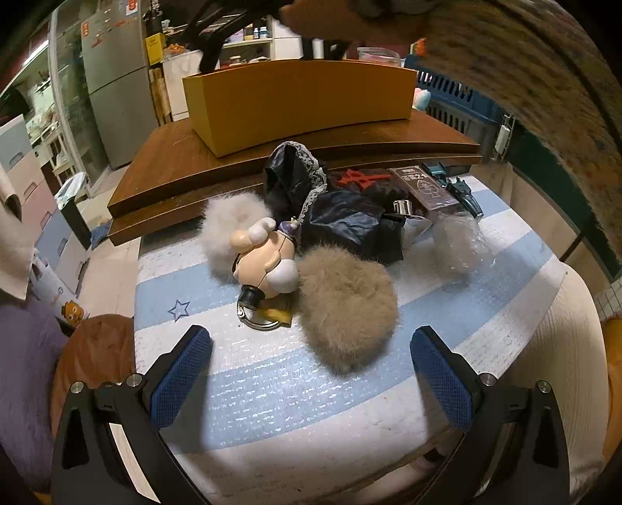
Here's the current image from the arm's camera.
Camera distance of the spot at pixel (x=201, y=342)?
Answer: 98 mm.
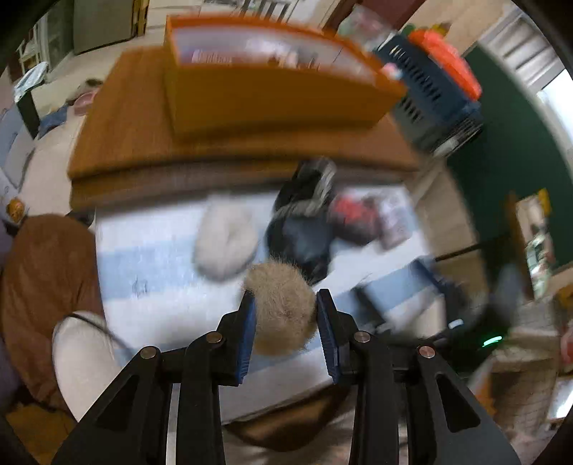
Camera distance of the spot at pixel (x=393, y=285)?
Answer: 223 mm.
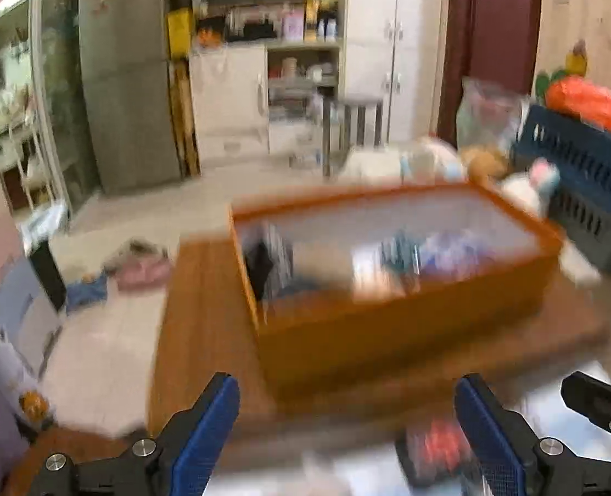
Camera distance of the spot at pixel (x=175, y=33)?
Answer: 1523 mm.
